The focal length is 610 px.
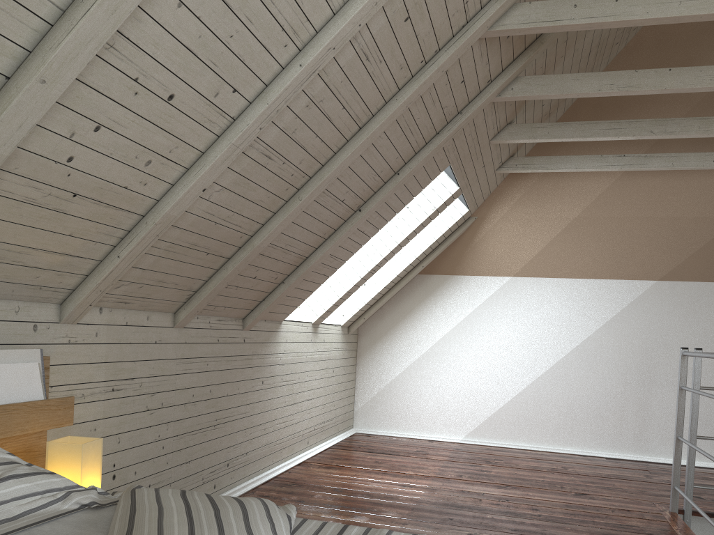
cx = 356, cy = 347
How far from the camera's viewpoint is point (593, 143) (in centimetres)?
392

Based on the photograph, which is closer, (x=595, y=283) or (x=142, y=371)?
(x=142, y=371)

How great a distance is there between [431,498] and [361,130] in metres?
1.81

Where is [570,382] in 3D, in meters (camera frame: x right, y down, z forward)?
(1.58, 0.26, 4.54)

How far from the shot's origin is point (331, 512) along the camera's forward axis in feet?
9.03

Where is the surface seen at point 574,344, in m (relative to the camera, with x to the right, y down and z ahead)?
(1.61, -0.02, 4.53)

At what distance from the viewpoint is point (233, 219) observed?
2.08 m

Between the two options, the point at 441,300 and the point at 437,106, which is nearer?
the point at 437,106

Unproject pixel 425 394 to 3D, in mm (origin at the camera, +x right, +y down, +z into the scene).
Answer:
(541, 374, 4826)

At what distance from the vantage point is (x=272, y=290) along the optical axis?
290 cm

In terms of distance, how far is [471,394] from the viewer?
4733mm

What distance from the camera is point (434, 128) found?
2633mm

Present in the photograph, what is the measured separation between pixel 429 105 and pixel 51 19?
1.61 meters

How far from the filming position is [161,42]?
1.26 m

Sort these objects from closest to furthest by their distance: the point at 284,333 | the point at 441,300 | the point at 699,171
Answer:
the point at 284,333 → the point at 699,171 → the point at 441,300

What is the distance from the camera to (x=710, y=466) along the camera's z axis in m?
4.27

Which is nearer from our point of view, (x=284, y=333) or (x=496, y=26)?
(x=496, y=26)

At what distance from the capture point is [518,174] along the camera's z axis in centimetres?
416

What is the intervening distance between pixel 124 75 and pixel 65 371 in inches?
36.6

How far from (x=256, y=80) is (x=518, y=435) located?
12.1ft

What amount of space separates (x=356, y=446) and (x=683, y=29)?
3227mm

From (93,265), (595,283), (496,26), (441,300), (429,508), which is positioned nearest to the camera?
(93,265)

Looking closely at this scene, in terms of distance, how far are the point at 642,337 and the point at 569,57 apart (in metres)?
2.17
